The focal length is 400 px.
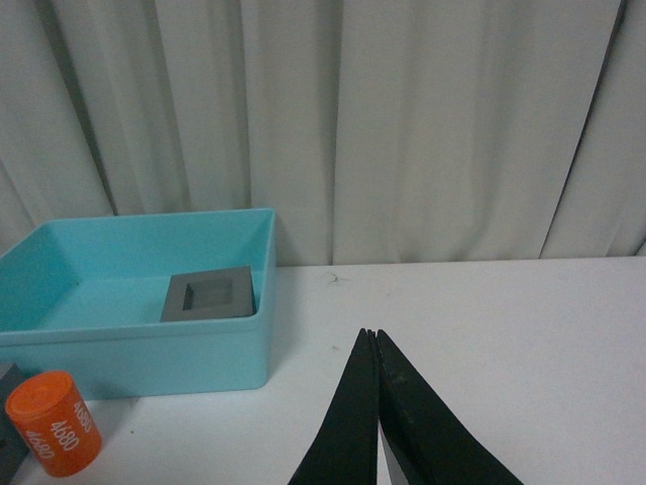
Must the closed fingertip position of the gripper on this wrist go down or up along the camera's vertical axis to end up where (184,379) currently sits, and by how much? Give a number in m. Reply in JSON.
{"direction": "down", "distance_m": 0.109}

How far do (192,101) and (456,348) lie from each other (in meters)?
0.425

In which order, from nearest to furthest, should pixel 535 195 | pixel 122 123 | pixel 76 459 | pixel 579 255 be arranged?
pixel 76 459 < pixel 122 123 < pixel 535 195 < pixel 579 255

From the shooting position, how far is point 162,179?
53.9 centimetres

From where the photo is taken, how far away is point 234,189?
0.548 m

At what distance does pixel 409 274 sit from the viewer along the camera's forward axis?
59.1cm

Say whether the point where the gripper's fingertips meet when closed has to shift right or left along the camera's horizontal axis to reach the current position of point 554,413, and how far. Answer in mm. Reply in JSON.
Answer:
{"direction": "right", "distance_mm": 217}

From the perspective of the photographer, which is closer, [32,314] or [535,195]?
[32,314]

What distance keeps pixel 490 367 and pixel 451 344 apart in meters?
0.049

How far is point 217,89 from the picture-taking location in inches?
18.40

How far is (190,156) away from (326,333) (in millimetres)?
285

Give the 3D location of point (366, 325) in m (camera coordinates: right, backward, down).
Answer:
(0.053, -0.498, 0.097)

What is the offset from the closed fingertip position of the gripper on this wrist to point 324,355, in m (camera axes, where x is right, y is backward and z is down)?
(-0.007, -0.358, 0.100)

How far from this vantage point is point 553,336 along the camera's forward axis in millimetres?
477

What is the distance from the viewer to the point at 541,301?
532 mm

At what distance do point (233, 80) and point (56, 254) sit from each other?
348 millimetres

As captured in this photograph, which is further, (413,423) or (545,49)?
(545,49)

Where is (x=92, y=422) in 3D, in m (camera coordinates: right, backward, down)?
(-0.206, -0.354, 0.156)

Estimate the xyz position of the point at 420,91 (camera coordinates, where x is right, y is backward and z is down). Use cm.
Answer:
(11.6, -47.9, -18.7)

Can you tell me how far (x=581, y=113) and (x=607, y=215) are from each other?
0.567ft

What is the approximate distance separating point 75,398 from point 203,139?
31.7 cm

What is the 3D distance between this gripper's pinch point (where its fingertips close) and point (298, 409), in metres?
0.328

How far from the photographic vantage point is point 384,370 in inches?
3.19

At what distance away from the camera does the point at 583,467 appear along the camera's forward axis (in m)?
0.343

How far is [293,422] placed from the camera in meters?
0.383

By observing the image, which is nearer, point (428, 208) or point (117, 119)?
point (117, 119)

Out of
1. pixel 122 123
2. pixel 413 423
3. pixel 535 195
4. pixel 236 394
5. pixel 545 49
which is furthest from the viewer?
pixel 535 195
